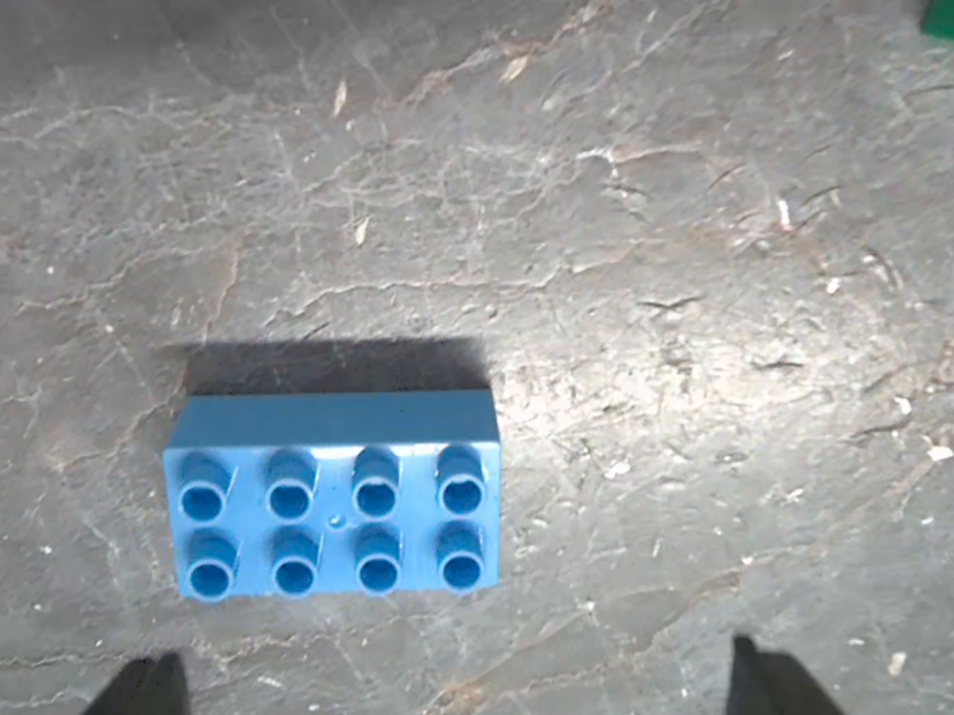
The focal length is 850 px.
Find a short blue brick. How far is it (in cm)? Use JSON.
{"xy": [327, 493], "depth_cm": 16.3}
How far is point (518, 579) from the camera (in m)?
0.194
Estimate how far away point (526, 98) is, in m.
0.161
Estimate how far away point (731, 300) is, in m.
0.175
